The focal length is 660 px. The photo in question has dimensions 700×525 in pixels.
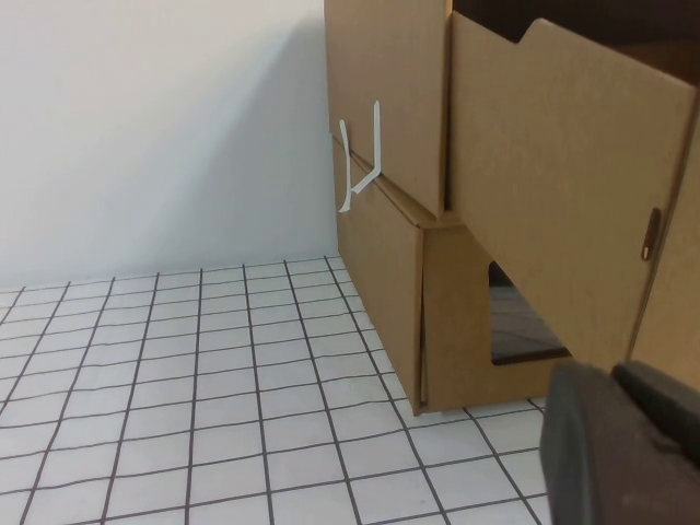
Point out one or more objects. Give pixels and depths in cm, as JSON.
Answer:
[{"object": "pale wall", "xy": [165, 131], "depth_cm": 66.6}]

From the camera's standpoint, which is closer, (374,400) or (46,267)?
(374,400)

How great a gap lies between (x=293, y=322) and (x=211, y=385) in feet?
0.378

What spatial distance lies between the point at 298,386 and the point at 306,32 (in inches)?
14.02

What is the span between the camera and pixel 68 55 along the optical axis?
620 mm

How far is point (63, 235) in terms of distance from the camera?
27.01 inches

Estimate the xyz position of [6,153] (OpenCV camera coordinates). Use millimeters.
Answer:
(-332, -111, 644)

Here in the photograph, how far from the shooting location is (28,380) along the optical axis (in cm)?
53.1

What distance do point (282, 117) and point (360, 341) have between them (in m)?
0.264

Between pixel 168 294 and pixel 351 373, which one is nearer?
pixel 351 373

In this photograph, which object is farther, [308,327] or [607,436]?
[308,327]

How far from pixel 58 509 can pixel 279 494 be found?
0.411 feet

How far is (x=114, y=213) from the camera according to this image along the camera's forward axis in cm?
68.8

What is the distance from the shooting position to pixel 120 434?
17.76 inches

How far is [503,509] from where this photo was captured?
0.373m

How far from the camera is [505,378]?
47.7 cm

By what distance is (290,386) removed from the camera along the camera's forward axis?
49.7cm

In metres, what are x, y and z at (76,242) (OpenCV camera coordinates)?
(-0.285, -0.028, 0.691)
